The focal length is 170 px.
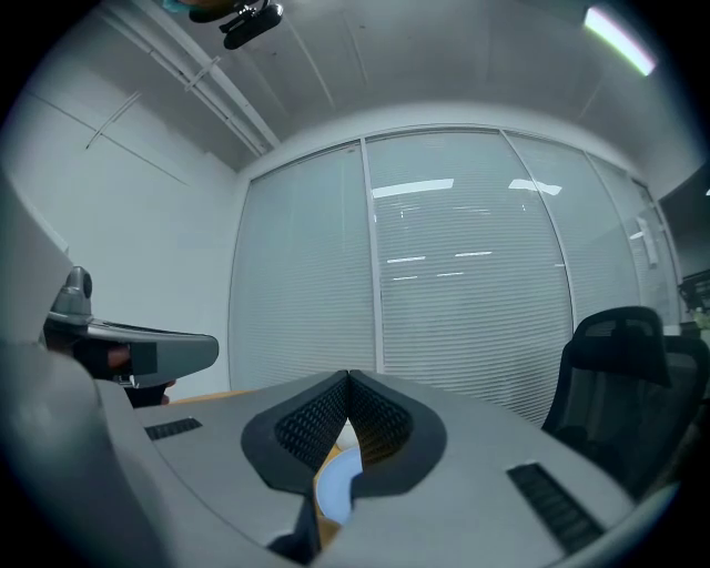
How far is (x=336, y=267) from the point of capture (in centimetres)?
84.8

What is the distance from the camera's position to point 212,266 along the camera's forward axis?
3.097 ft

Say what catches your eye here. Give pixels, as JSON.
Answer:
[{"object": "plate", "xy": [332, 488]}]

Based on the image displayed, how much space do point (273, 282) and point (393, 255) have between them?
695mm

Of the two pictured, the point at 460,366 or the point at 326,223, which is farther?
the point at 326,223

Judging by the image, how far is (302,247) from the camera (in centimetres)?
92.3

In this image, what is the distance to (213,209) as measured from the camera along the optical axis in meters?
1.003

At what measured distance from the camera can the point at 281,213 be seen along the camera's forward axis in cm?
101.5

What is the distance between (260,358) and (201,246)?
866mm

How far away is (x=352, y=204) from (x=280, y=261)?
53.5 centimetres

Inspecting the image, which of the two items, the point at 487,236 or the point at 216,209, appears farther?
the point at 216,209

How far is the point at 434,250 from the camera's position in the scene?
71.4 cm

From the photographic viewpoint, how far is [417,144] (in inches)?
32.16

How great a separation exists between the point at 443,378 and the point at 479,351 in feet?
0.646

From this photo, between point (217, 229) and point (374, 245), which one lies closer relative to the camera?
point (374, 245)

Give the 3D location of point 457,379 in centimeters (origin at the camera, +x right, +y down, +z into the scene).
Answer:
(43.7, 40.6, 59.5)

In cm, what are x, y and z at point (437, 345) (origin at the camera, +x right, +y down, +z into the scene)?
(35.0, 25.8, 64.9)

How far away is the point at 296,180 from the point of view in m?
1.037
